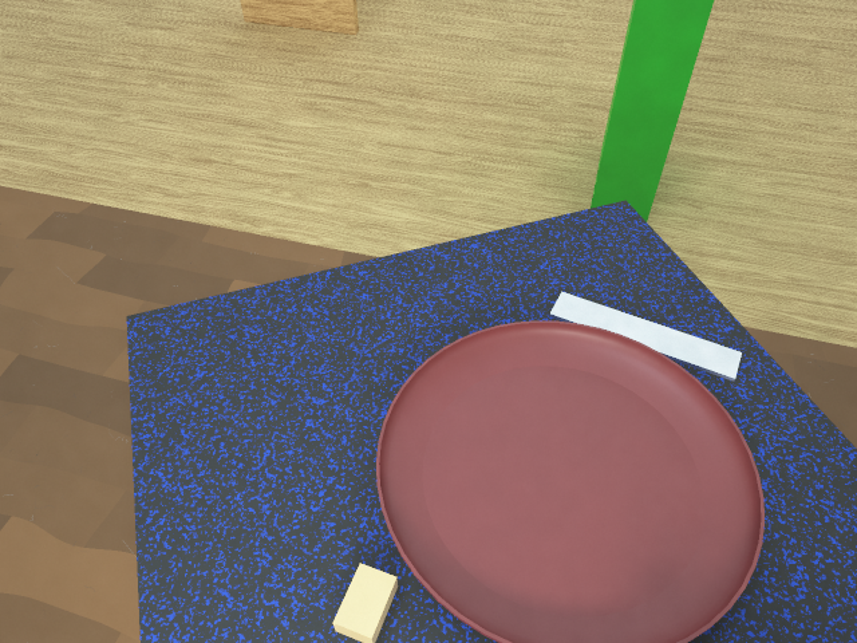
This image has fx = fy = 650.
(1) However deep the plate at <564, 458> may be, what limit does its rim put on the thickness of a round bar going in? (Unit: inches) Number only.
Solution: 8.8
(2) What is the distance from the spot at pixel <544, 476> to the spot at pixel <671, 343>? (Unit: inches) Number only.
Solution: 6.0
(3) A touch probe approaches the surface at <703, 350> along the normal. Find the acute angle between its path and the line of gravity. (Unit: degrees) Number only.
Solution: 0
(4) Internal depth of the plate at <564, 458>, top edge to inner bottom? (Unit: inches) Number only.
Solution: 0.7
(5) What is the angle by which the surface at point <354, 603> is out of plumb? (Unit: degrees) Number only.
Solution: 90
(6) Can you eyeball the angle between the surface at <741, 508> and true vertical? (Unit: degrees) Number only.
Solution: 59
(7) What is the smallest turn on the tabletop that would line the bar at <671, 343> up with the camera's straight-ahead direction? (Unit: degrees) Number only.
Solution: 62
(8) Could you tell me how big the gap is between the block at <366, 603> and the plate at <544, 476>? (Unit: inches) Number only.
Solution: 0.3
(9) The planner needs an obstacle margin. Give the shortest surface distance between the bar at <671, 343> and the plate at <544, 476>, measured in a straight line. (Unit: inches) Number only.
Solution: 0.7
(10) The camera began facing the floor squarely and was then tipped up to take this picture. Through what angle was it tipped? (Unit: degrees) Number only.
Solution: 43
